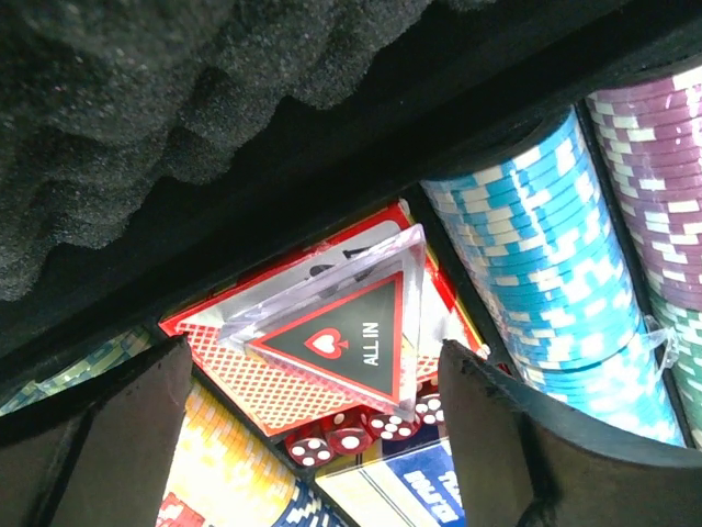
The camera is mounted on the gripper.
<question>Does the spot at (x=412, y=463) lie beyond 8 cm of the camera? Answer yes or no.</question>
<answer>yes</answer>
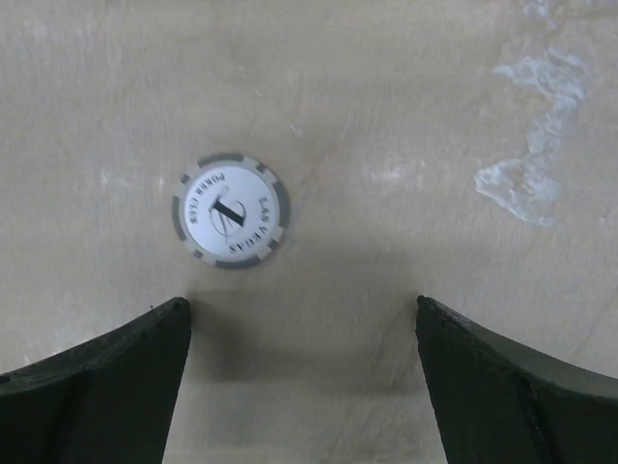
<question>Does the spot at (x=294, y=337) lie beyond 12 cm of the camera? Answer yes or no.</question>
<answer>yes</answer>
